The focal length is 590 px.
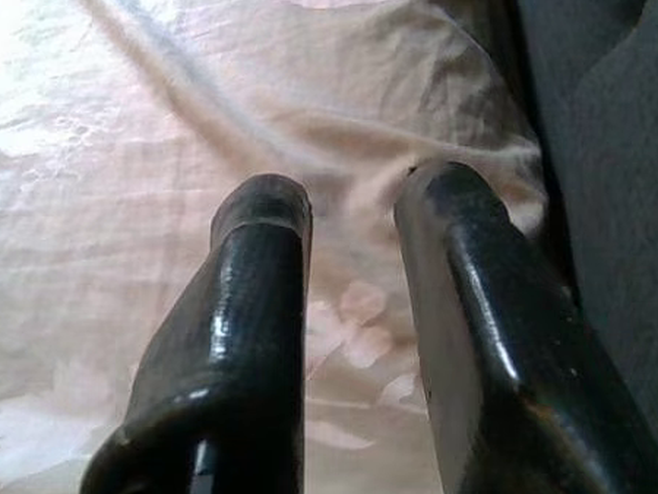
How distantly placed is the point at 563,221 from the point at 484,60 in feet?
0.354

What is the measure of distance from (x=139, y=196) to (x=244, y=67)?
3.94 inches

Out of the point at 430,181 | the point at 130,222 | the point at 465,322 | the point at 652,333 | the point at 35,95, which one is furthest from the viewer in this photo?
the point at 35,95

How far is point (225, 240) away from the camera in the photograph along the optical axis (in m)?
0.076

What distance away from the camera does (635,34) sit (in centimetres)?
21.5

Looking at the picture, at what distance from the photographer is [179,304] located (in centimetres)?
6.9

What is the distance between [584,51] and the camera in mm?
275

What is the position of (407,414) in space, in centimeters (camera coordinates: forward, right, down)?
(22.7, 3.0, 6.3)

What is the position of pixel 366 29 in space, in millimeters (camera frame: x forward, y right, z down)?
(335, 22, -126)

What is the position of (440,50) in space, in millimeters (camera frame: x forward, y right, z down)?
(327, 64, -112)

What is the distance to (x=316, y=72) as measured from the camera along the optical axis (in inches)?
12.67

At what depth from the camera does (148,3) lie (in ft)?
1.240

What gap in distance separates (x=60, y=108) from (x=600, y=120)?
0.292 metres

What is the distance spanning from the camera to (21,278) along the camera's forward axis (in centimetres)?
28.2

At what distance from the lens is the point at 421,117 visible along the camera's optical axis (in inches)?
11.73

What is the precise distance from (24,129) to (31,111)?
0.045 ft

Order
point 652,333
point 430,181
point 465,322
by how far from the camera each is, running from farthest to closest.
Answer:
point 652,333 > point 430,181 > point 465,322

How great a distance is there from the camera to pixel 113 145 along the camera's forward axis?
0.316 metres

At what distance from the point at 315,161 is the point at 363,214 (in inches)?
1.56

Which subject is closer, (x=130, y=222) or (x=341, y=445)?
(x=341, y=445)

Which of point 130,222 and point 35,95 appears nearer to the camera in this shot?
point 130,222

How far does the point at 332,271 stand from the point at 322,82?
11.5 cm

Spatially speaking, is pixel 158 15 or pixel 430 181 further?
pixel 158 15
